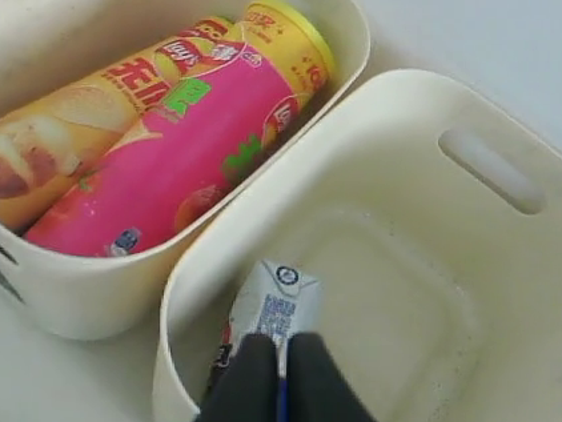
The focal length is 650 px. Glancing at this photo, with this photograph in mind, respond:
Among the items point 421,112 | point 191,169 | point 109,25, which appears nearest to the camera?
point 191,169

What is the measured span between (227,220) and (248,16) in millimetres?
152

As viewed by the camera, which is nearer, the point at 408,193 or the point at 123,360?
the point at 123,360

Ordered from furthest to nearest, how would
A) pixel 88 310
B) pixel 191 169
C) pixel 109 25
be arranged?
pixel 109 25 → pixel 191 169 → pixel 88 310

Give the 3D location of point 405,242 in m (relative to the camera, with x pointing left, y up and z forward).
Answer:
(-0.090, -0.023, 0.475)

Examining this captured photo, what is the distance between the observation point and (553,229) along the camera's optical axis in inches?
15.27

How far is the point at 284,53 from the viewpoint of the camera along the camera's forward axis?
37.4 cm

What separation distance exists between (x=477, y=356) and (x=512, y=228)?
94mm

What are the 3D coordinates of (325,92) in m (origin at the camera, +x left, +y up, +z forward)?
(-0.028, 0.074, 0.409)

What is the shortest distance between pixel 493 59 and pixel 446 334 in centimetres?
19.2

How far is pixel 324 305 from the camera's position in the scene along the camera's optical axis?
17.43 inches

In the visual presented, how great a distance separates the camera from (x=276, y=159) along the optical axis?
1.039 ft

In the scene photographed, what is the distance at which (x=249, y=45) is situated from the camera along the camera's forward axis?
37.3cm

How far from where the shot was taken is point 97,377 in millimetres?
387

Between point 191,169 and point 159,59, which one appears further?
point 159,59

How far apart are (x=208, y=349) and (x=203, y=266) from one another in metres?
0.129

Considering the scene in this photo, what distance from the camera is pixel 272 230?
39.7cm

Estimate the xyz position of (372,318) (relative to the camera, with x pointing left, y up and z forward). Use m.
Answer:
(-0.062, -0.074, 0.448)

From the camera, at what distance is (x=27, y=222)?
0.374 meters

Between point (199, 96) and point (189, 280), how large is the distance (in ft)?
0.401

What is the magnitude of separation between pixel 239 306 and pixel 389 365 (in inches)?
4.70

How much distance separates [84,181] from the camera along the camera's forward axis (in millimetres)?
361

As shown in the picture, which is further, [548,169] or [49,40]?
[49,40]
